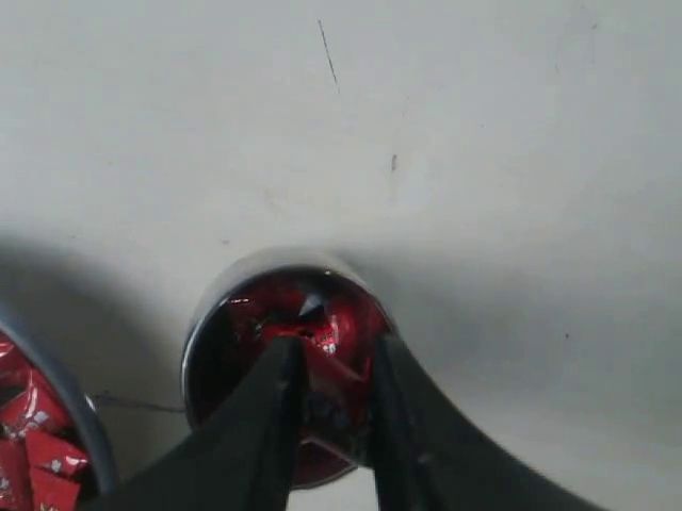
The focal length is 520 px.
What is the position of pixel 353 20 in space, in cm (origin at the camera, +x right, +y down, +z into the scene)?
(0.6, -9.4, 23.3)

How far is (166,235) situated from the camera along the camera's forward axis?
0.223 meters

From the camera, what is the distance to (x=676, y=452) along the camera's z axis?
26.2cm

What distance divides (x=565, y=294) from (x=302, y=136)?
144 mm

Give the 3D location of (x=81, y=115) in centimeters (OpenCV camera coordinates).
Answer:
(-10.6, -4.8, 21.7)

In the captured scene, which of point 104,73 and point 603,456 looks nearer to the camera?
point 104,73

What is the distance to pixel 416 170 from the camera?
238mm

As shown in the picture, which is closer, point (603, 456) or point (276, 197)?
point (276, 197)

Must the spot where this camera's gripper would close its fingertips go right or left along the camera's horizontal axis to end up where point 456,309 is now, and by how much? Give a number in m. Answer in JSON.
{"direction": "right", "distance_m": 0.055}

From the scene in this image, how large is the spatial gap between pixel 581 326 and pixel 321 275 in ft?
0.508

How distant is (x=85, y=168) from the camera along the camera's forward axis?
217 millimetres

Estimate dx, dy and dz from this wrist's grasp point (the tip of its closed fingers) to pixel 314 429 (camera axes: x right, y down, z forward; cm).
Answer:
(-0.4, 0.8, -1.4)

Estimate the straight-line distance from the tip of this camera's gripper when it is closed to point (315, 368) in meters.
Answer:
0.013

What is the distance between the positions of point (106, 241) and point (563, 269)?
0.206 m

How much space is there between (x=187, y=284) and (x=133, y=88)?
0.278 ft

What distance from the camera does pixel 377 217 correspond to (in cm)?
23.6

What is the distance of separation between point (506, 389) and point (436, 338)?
4.2 cm

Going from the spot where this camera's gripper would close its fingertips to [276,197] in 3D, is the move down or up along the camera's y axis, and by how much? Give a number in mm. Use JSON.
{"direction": "up", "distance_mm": 48}

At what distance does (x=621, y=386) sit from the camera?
0.840 ft

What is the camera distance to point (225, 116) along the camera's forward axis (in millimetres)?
225

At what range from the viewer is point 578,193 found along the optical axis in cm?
25.1

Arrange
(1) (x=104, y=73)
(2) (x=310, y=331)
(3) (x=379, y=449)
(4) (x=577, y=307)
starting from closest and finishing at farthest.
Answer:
(3) (x=379, y=449), (2) (x=310, y=331), (1) (x=104, y=73), (4) (x=577, y=307)

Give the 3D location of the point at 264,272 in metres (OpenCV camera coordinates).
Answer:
(-0.022, 0.011, 0.157)

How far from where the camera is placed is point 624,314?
0.256 meters

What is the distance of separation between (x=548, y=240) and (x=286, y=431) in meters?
0.203

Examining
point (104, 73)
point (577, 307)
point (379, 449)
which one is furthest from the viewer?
point (577, 307)
